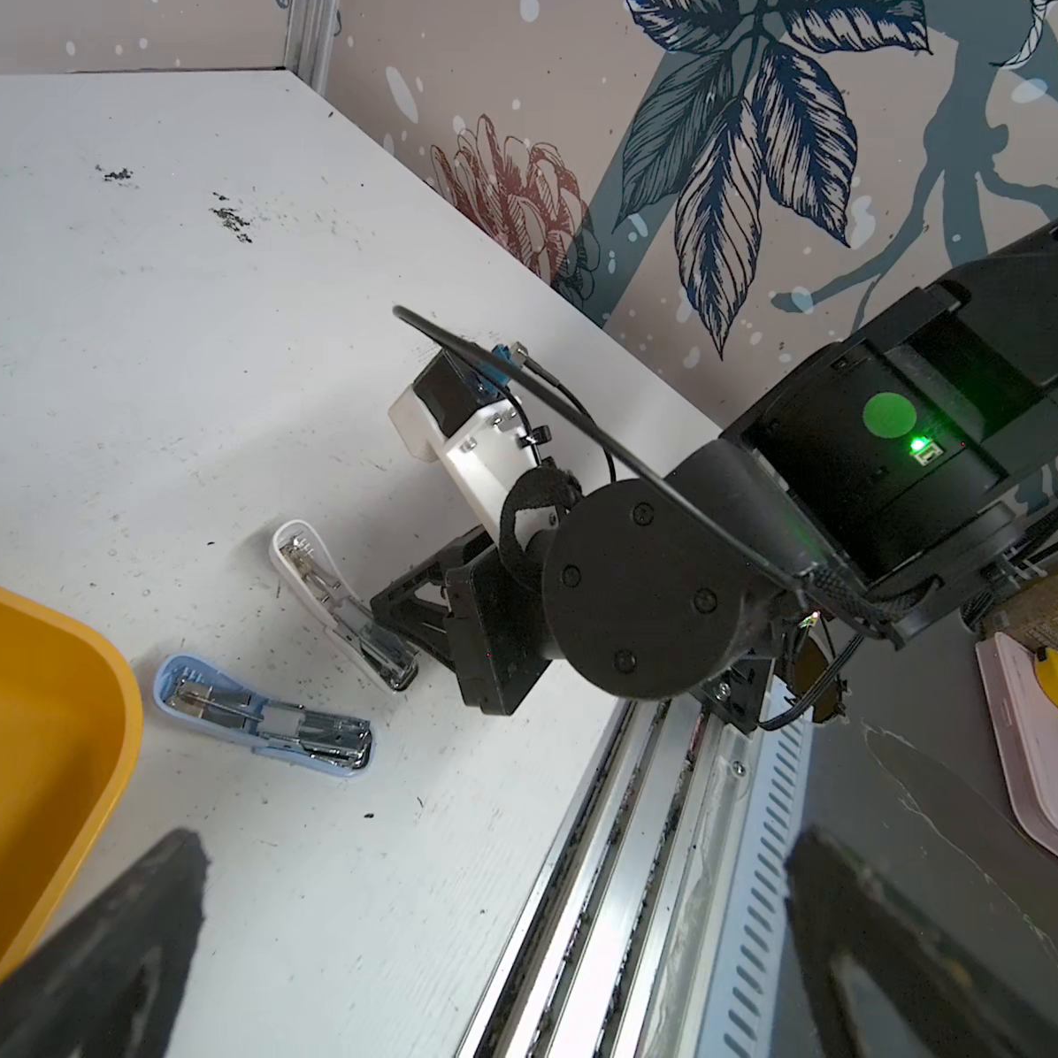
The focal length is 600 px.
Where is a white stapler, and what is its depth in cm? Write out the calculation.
Position in the image: (323, 591)
Endpoints: (276, 531), (410, 684)
Size in the image = sqrt((410 - 276)**2 + (684 - 531)**2) = 203 px
Physical size ~ 12.2 cm
Distance from the camera = focal length * physical size / size in the image = 600 * 12.2 / 203 = 36.1 cm
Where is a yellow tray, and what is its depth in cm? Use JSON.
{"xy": [88, 675], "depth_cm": 24.9}
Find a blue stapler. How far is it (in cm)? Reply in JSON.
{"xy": [265, 719], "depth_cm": 29.2}
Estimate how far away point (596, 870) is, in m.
0.337
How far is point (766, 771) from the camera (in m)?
0.421
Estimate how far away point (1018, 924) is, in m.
0.432
